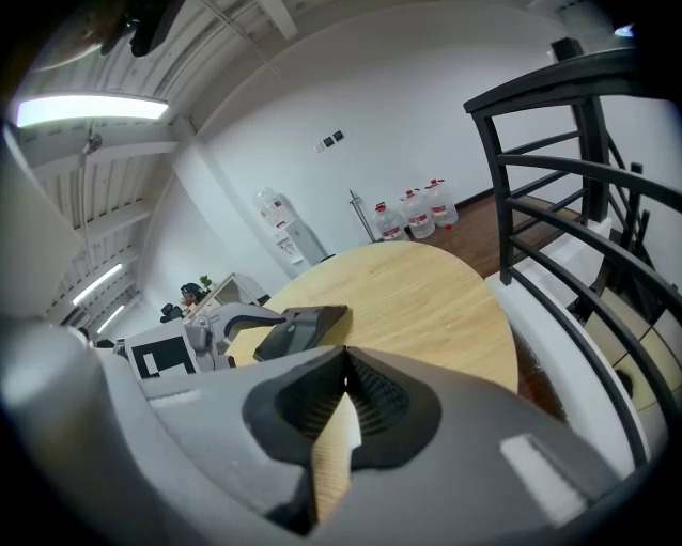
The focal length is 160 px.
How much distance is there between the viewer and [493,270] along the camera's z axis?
2.827ft

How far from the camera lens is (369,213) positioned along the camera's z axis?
168.5 cm

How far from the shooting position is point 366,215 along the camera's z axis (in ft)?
5.577

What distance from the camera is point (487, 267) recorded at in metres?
0.905

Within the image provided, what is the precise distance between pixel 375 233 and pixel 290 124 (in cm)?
147.3

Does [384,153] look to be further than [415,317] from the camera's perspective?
Yes

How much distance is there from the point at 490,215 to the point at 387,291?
1.798 metres

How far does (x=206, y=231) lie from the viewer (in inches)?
77.31

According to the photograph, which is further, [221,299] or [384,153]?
[221,299]

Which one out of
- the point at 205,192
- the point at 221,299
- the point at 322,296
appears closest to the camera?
the point at 322,296

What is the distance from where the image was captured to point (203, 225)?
1.918 m

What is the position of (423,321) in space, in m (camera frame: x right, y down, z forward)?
(0.096, 0.056, 0.172)

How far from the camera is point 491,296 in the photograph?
139 mm

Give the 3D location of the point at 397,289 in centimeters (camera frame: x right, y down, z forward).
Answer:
(8.7, 2.5, 24.2)

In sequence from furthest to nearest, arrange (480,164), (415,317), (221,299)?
1. (221,299)
2. (480,164)
3. (415,317)

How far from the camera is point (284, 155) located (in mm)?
1416

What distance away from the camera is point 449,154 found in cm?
123.6

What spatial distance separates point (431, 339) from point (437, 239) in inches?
61.64

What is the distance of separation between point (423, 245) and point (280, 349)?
0.311 m

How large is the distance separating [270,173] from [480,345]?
6.594 feet

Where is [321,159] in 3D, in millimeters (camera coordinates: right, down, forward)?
(-206, -1133, 1430)

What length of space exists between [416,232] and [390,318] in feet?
5.315
